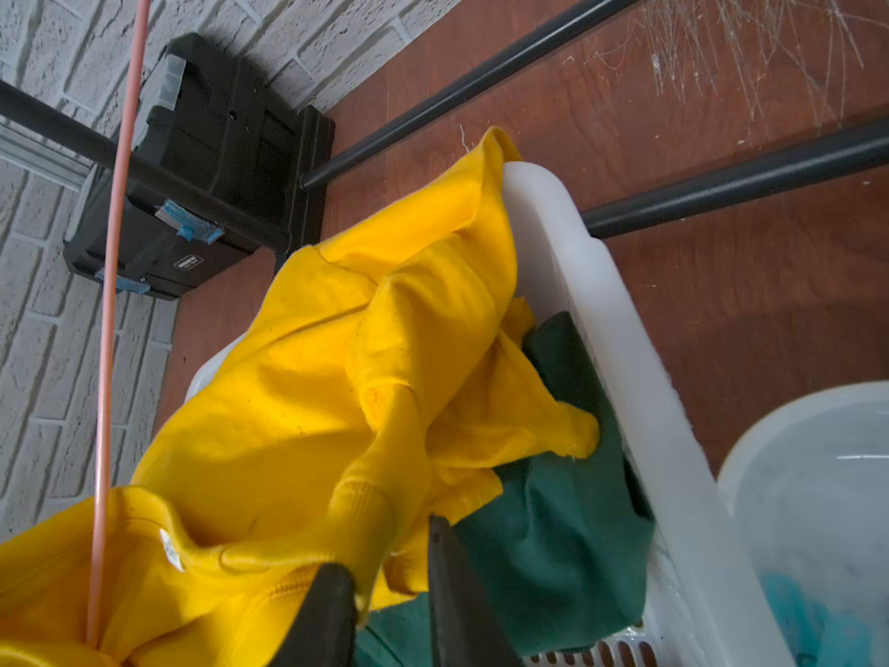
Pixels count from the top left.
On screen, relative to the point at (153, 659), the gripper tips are higher.
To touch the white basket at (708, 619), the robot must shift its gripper 8.3 centimeters right, 2.1 centimeters down and 0.5 centimeters back.
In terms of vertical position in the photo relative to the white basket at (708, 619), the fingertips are further up.
